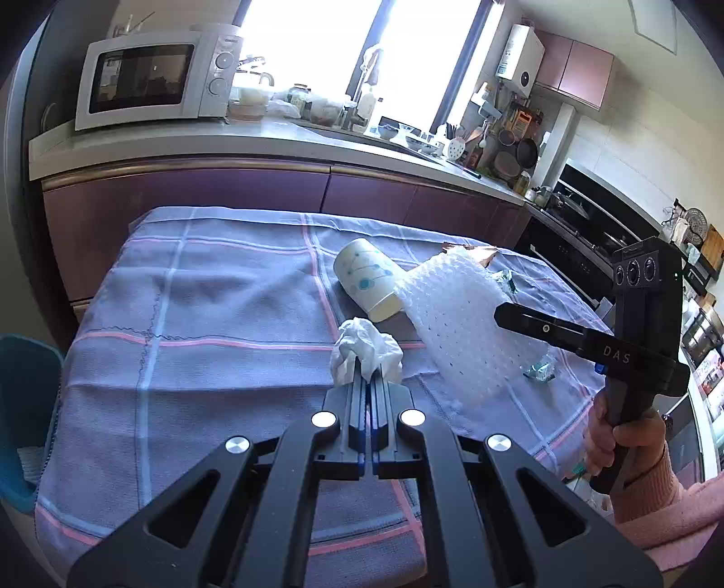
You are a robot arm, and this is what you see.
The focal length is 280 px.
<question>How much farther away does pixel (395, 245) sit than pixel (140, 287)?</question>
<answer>24.5 centimeters.</answer>
